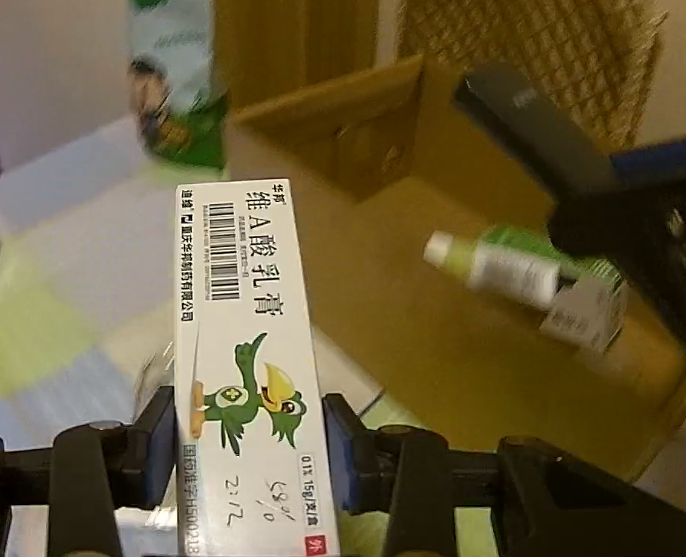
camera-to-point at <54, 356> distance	36.6cm.
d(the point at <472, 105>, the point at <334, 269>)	19.7cm.
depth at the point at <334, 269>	34.4cm.
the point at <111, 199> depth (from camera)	50.8cm.
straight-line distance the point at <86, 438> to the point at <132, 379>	28.6cm.
